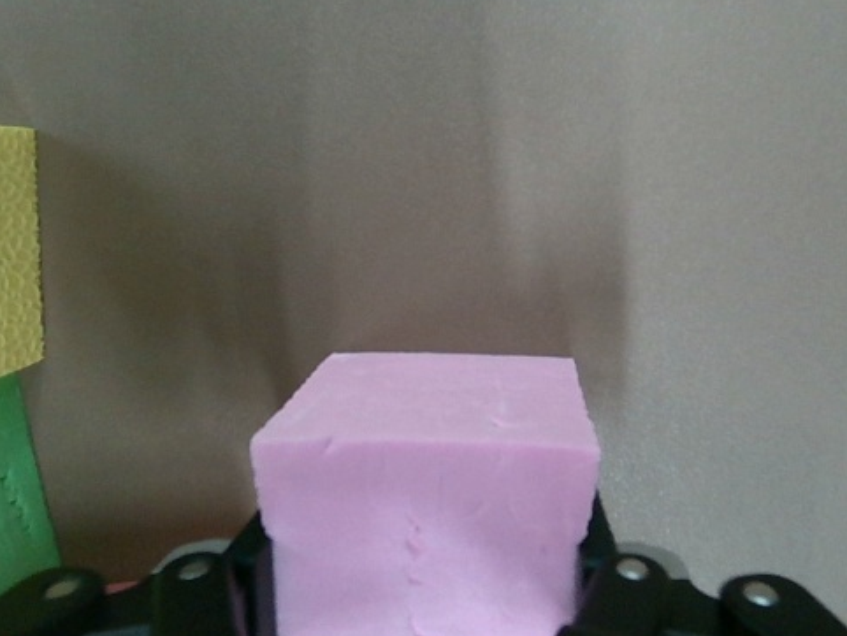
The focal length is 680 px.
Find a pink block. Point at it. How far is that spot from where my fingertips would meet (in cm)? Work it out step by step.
Where the fingertips would meet: pixel (437, 530), depth ≈ 16.4 cm
Pink block: pixel (426, 480), depth ≈ 12.2 cm
Forward = object depth - fingertip depth = 12.2 - 16.4 = -4.2 cm
Right of the fingertips ≈ 0.1 cm
Down from the fingertips ≈ -2.5 cm
Total distance = √(forward² + right² + down²) = √((-4.2)² + 0.1² + (-2.5)²) = 4.9 cm
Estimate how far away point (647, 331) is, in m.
0.17
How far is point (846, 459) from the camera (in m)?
0.18
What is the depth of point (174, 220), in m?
0.17
